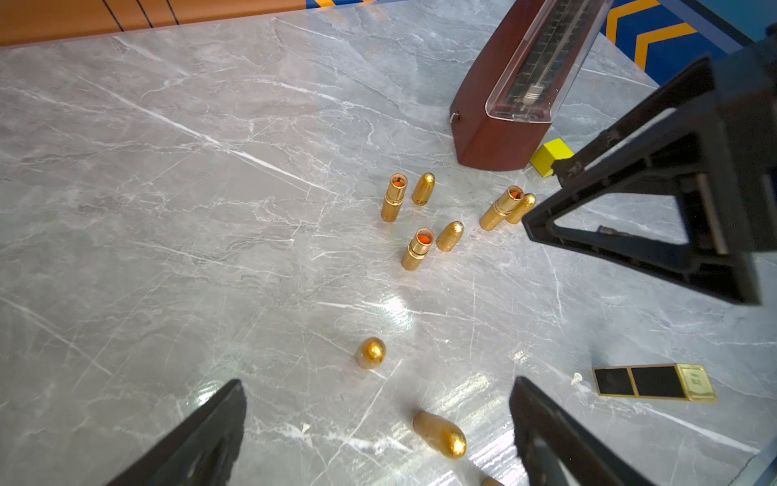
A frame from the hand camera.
what's the forward distance to the gold cap seen at (451,233) from the fingertips along the tool axis
In m, please. Leave out the unit.
Answer:
0.179
From the fingertips, how far forward (along the gripper axis) is the yellow cube in m? Leave out the unit.
Answer:
0.283
alignment move for the brown metronome seen at (524,69) in m?
Answer:
right 0.141, then up 0.105
Would a 0.3 metres advance of the TCP along its approach vector fall short of the brown metronome seen at (524,69)? Write 1 for yes and 0 for no.
Answer:
0
Measure the sideways offset of the gold cap seen at (451,233) from the jaws. In m, please.
Answer:
right 0.071
is the yellow cube left of the jaws
Write 1 for yes and 0 for no.
Answer:
0
